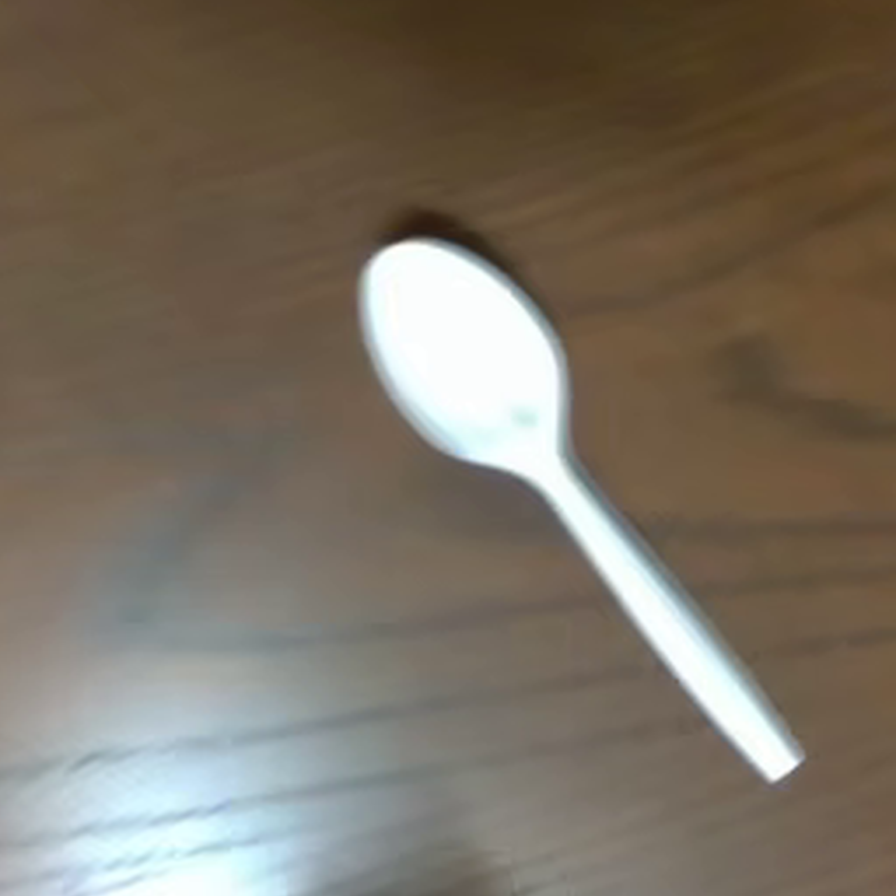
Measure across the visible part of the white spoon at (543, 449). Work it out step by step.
Actual span ≈ 16.9 cm
Endpoints: (379, 253), (801, 758)
Span in the image = √((801 - 379)² + (758 - 253)²) = 658 px
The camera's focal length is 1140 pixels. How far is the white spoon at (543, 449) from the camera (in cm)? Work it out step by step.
Depth = focal length × actual span / span in the image = 1140 × 16.9 / 658 = 29.3 cm
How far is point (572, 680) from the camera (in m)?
0.292
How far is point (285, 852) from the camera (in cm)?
29.3
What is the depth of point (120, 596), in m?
0.292
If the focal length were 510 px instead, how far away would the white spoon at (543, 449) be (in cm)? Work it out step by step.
Depth = focal length × actual span / span in the image = 510 × 16.9 / 658 = 13.1 cm
